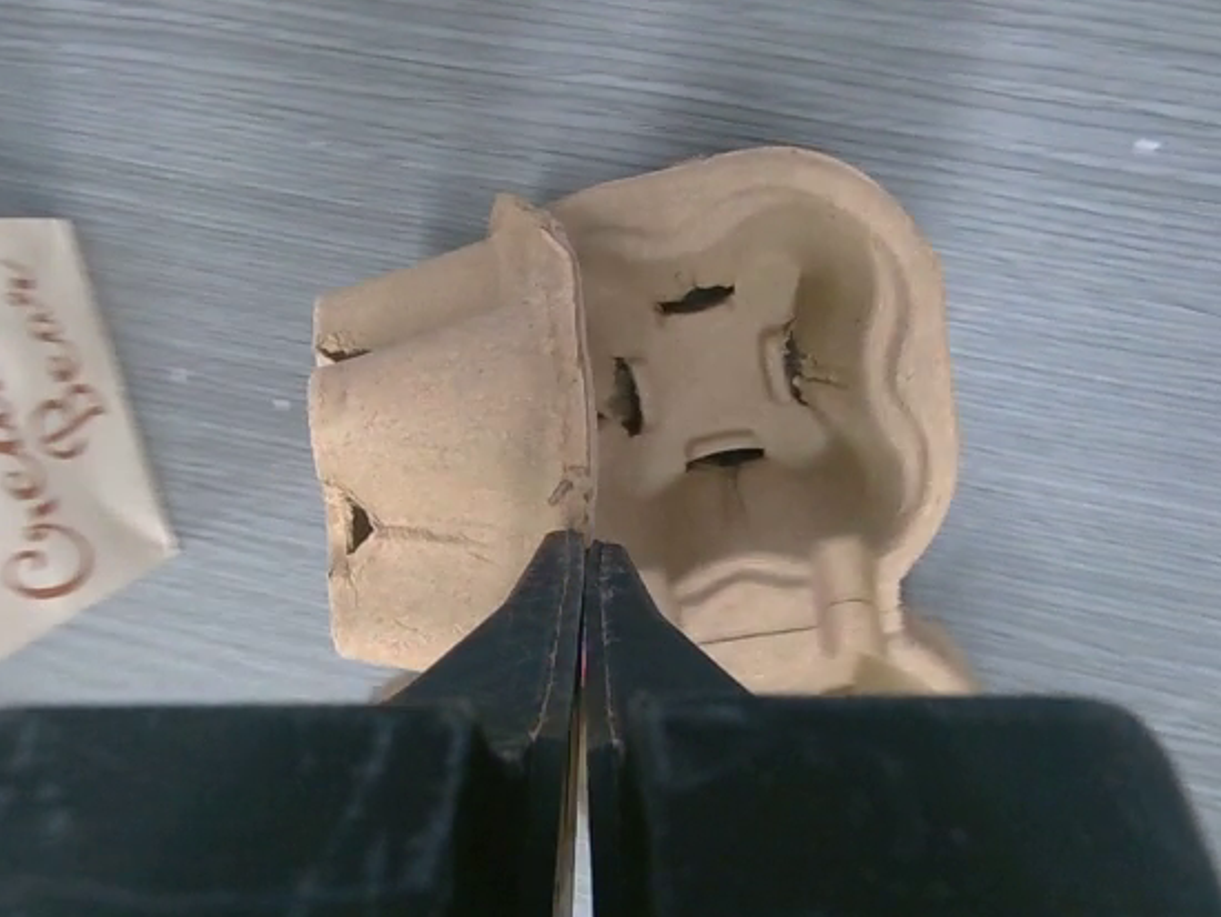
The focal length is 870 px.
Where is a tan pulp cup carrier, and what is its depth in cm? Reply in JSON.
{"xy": [687, 365], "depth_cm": 18.8}
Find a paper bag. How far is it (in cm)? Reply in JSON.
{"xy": [25, 514], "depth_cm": 25.6}
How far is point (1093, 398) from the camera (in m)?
0.235
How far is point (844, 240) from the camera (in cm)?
16.6
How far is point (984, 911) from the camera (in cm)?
3.0
